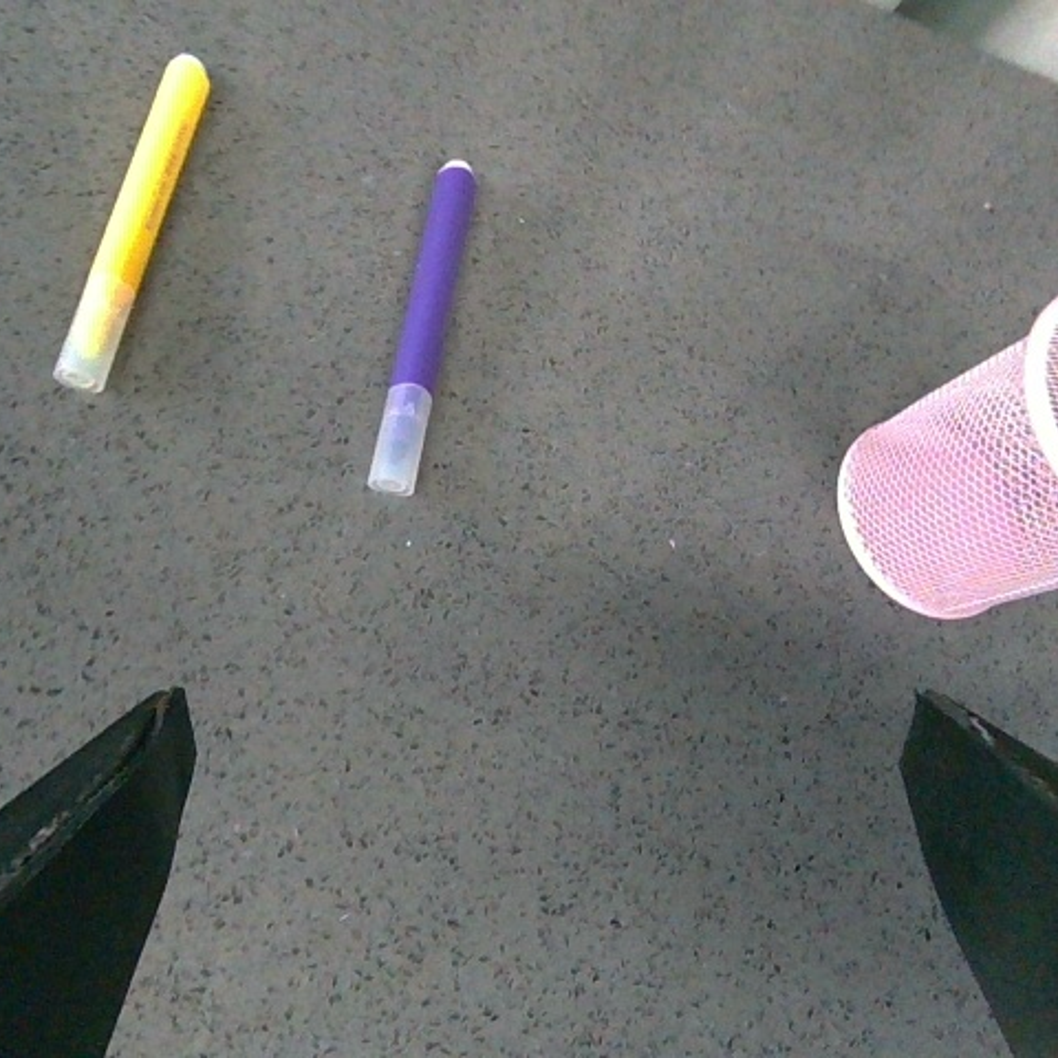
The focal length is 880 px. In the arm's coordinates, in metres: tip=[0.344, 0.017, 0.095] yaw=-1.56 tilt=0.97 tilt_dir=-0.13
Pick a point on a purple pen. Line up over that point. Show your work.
Purple pen: at (450, 208)
Going straight down, the gripper lands at: (359, 855)
Offset right in the image ≈ 0.017 m
Offset up in the image ≈ 0.221 m
Image right, in the arm's axes = (cos(yaw), sin(yaw)) = (cos(-1.56), sin(-1.56)) = (0.011, -1.000)
Image up, in the arm's axes = (-sin(yaw), cos(yaw)) = (1.000, 0.011)
Move = offset right × image right + offset up × image up = 0.017 × (0.011, -1.000) + 0.221 × (1.000, 0.011) = (0.221, -0.015) m
Goal = tip + move = (0.344, 0.017) + (0.221, -0.015) = (0.565, 0.002) m
Length of the move = √(0.221² + (-0.015)²) = 0.222 m
Lined up before the move (within 0.02 m)? 0.222 ≥ 0.02, so no
